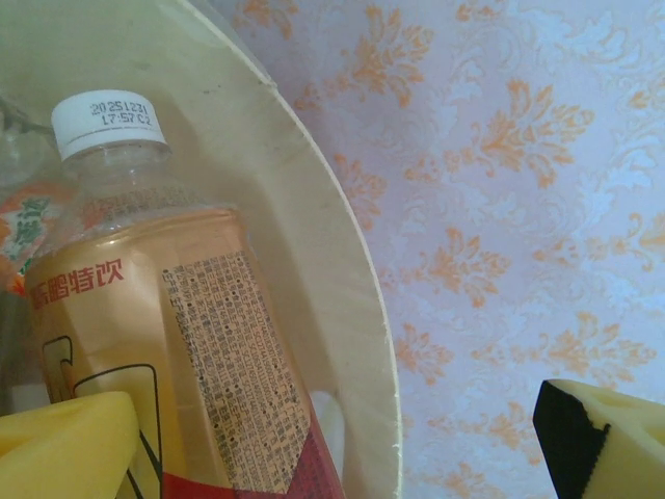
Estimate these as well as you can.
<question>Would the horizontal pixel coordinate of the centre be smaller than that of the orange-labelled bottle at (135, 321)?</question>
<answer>no</answer>
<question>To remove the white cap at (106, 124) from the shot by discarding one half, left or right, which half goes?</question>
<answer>left</answer>
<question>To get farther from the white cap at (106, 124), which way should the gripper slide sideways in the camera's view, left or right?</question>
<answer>right</answer>
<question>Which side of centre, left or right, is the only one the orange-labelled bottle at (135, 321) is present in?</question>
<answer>left</answer>
